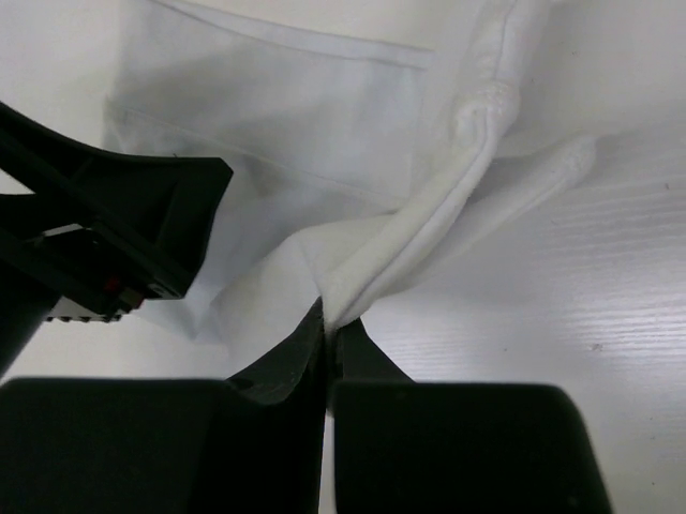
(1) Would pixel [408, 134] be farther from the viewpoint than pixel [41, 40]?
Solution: No
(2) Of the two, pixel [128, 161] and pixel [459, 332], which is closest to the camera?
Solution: Pixel [128, 161]
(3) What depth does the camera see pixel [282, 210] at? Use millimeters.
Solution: 260mm
